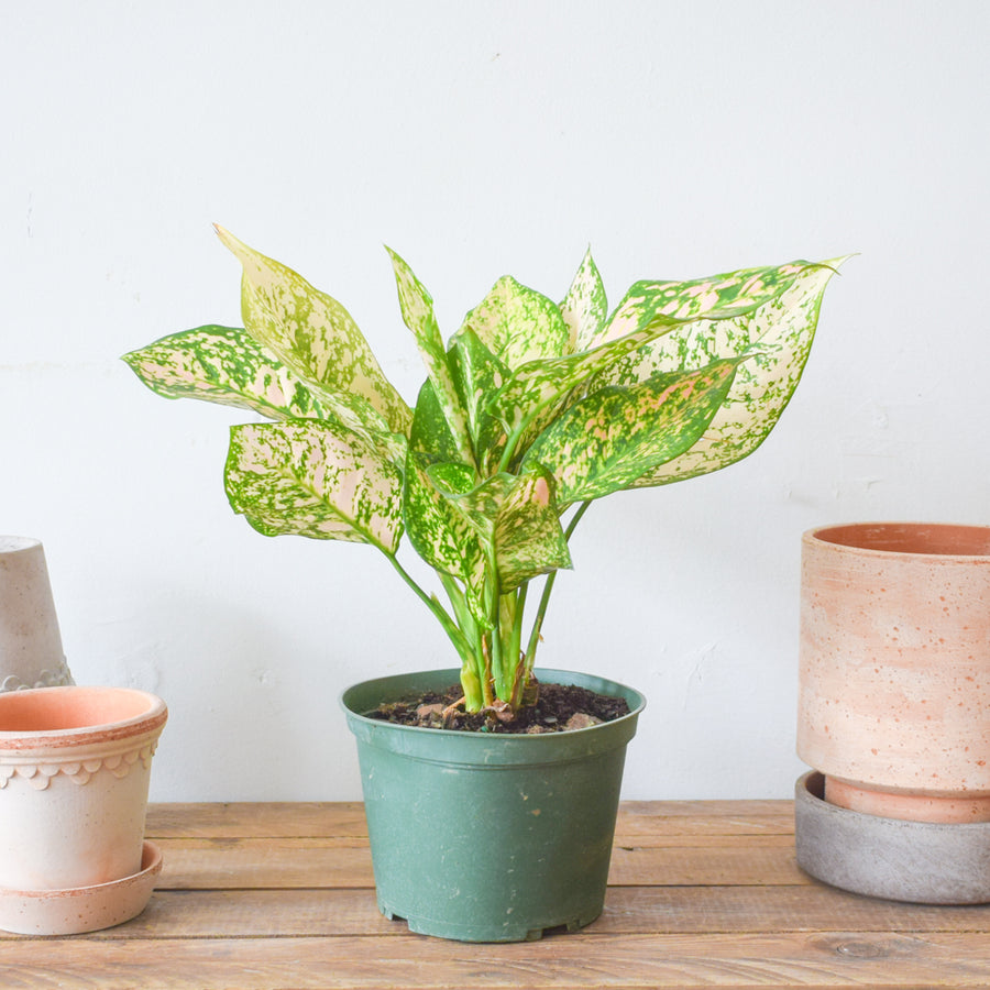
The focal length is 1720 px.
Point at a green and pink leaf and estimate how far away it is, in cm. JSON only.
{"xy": [311, 334], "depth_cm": 87.4}
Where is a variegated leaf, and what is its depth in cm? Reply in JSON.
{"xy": [636, 331], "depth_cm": 80.3}
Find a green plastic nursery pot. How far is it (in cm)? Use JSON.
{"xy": [488, 815], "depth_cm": 88.4}
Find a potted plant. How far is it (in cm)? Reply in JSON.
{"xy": [488, 525], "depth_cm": 82.7}
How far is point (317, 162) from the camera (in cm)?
111.8
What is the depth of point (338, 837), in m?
1.07
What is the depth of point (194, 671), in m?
1.15
